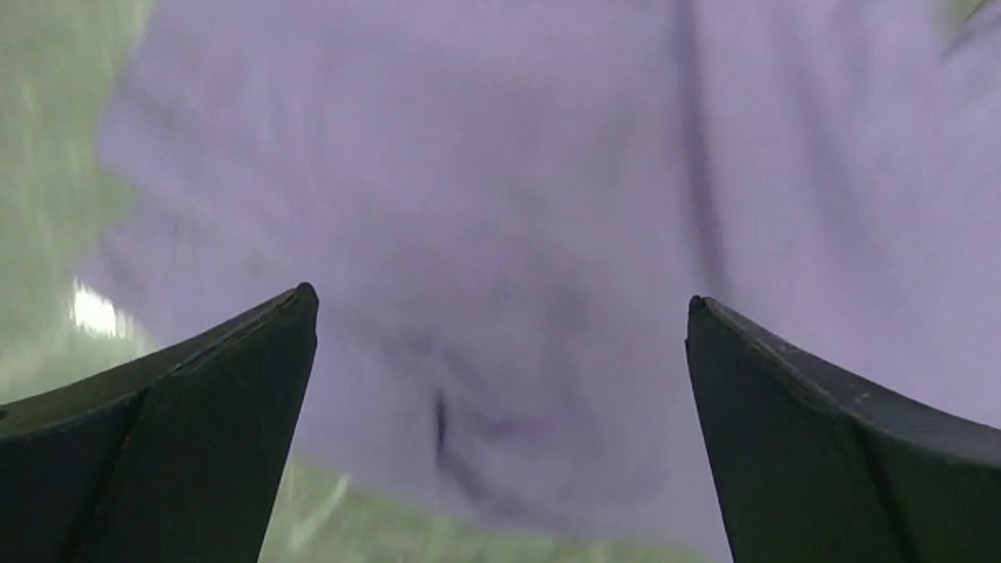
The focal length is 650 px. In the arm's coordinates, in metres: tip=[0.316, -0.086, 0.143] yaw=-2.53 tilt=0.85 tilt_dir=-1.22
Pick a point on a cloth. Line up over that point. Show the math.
Cloth: at (526, 89)
Going straight down, the gripper lands at: (427, 249)
Error right in the picture ≈ 0.043 m
Error up in the picture ≈ 0.070 m
Picture right, in the arm's axes = (cos(yaw), sin(yaw)) = (cos(-2.53), sin(-2.53)) = (-0.819, -0.574)
Picture up, in the arm's axes = (-sin(yaw), cos(yaw)) = (0.574, -0.819)
Move = error right × picture right + error up × picture up = 0.043 × (-0.819, -0.574) + 0.070 × (0.574, -0.819) = (0.005, -0.082) m
New position = tip + move = (0.316, -0.086) + (0.005, -0.082) = (0.321, -0.168) m
Length of the move = √(0.005² + (-0.082)²) = 0.082 m
Lined up before the move (within 0.02 m)? 0.082 ≥ 0.02, so no
